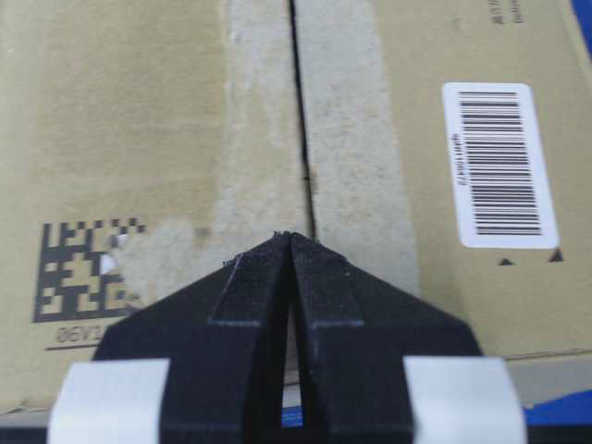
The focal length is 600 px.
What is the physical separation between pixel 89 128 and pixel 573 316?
0.531ft

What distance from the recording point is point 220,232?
7.30 inches

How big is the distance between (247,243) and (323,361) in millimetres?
103

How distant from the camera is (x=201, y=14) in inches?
8.76

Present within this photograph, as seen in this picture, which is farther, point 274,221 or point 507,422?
point 274,221

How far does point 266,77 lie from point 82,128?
6.5cm

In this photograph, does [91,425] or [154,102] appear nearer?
[91,425]

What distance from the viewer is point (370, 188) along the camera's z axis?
0.617 ft

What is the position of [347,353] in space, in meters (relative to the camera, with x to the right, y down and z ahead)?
(0.008, 0.018, 0.088)

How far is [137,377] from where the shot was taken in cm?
8.1

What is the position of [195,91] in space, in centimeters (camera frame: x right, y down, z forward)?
(-3.3, -4.8, 20.7)

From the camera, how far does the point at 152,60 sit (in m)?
0.213

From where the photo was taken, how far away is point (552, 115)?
0.199 m

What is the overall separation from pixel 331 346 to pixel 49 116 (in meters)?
0.154

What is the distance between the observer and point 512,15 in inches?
8.60

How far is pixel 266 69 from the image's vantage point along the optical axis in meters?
0.211

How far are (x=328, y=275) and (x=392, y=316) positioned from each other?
0.083ft

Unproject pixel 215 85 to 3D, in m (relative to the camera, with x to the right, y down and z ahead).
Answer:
(-0.027, -0.050, 0.208)

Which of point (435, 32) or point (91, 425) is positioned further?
point (435, 32)

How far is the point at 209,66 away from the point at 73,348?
0.106 m

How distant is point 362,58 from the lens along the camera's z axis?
0.211m
